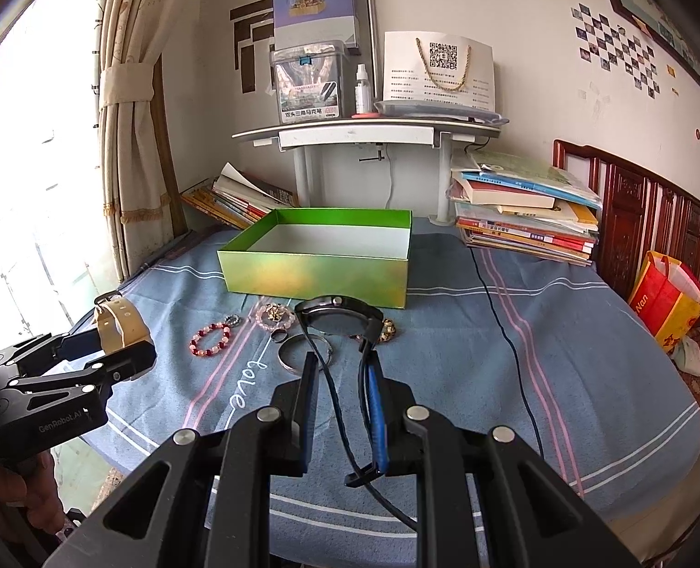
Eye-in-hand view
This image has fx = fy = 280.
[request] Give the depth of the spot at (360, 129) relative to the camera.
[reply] Around 38.4cm.
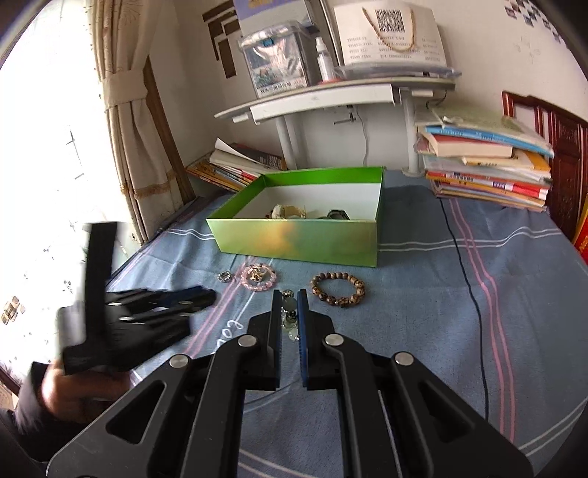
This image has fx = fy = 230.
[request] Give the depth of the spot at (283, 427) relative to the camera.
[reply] Around 14.8cm.
